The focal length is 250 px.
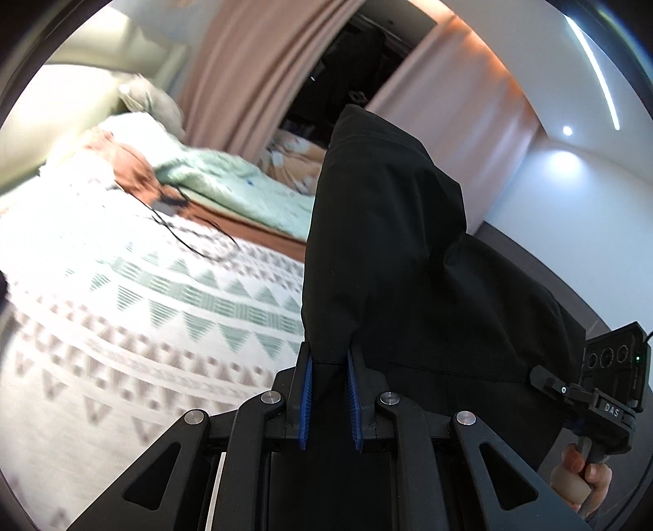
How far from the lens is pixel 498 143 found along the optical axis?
1405mm

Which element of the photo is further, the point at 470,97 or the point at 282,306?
the point at 470,97

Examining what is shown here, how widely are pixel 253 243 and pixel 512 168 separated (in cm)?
218.8

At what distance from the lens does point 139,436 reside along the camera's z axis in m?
0.214

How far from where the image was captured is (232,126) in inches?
46.20

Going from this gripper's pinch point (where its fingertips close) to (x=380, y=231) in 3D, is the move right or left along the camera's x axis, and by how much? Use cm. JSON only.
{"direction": "right", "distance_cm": 2.9}

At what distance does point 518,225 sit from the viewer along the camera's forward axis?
156.0 cm

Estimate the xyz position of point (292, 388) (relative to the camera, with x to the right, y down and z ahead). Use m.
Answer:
(-0.012, 0.037, 0.083)

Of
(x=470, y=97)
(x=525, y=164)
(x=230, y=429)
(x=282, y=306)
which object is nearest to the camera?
(x=230, y=429)

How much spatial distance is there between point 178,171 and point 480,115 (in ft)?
6.310

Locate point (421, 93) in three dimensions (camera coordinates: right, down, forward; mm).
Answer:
(588, -1182, 1148)

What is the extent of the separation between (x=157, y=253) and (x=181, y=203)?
281 millimetres

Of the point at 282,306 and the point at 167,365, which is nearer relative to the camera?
the point at 167,365

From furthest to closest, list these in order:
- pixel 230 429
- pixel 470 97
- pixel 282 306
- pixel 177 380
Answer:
pixel 470 97 → pixel 282 306 → pixel 177 380 → pixel 230 429

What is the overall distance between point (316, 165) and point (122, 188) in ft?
3.737

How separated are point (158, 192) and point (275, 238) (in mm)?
483

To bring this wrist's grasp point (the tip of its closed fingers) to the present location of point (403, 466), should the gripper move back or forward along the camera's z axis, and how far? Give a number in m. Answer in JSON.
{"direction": "back", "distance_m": 0.084}

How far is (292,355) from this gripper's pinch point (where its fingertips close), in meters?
0.425

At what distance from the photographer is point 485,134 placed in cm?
135.2

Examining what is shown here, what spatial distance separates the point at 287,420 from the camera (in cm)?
7.1

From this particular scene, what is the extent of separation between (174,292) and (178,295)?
0.012 m

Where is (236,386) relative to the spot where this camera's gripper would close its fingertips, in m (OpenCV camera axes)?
(-0.157, 0.143, 0.261)

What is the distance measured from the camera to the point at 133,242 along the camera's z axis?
1.552 ft

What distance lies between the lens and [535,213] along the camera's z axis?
1.433 m

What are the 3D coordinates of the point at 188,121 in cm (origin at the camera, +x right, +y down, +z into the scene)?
(-81.2, -94.6, 107.9)

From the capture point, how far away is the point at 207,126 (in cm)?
113.1

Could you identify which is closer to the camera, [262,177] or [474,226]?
[262,177]
